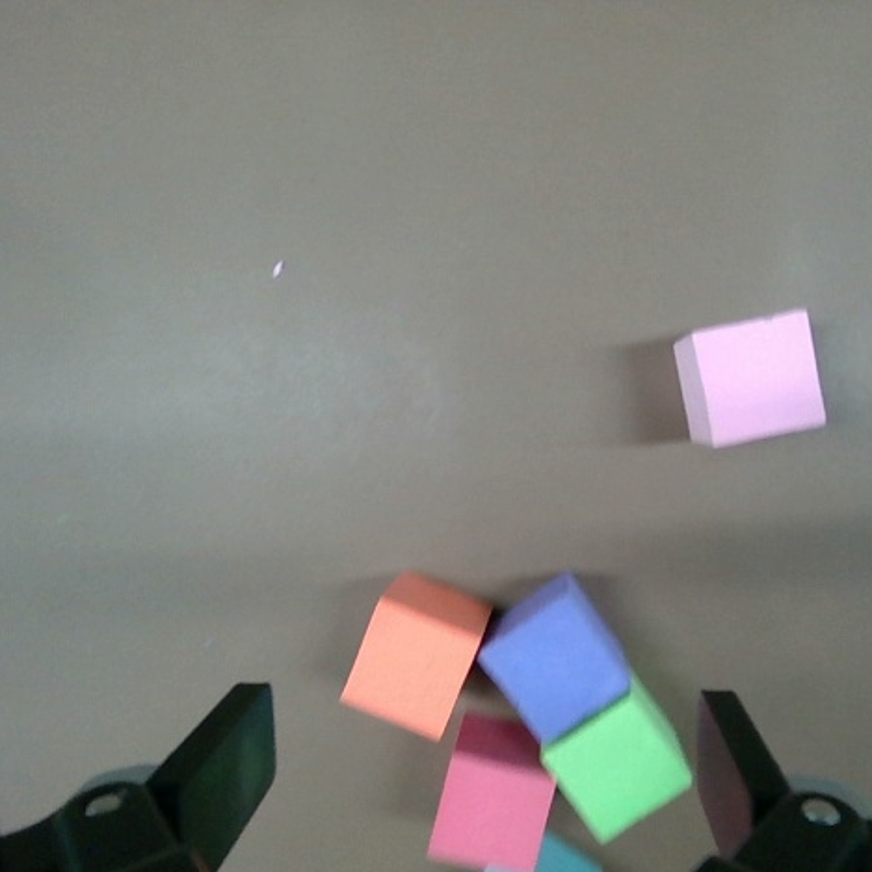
**In image space from the wrist cam, does the gripper go up or down toward the pink block at (746, 372)?**
Up in the wrist-cam view.

**How far to the side of the end effector does the orange block at (417, 655) lie? A rough figure will do.**
Close to 2 inches to the left.

**Side offset from my fingertips to the pink block at (746, 372)? A rough figure will do.**
It's 5 inches to the right.

**How far ahead of your fingertips is the pink block at (746, 372), counting only the way the gripper faces? A rough figure will do.**
8 inches or so.

